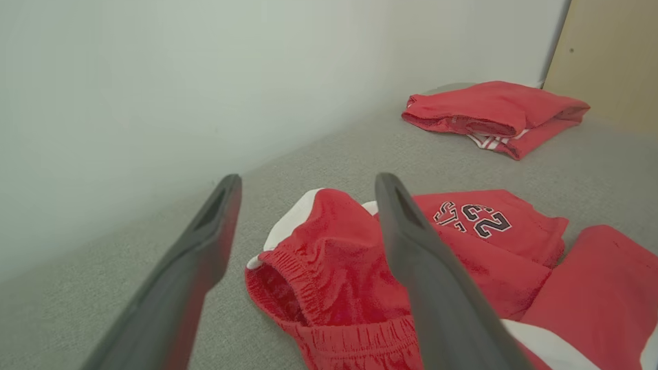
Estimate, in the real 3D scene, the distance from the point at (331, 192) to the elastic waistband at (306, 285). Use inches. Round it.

Around 3 in

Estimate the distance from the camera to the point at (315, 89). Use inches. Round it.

Around 24 in

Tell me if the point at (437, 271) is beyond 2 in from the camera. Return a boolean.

True

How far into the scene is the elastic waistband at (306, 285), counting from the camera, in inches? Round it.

Around 9 in

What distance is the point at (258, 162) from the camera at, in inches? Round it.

Around 24 in

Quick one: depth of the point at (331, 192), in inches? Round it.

Around 11 in

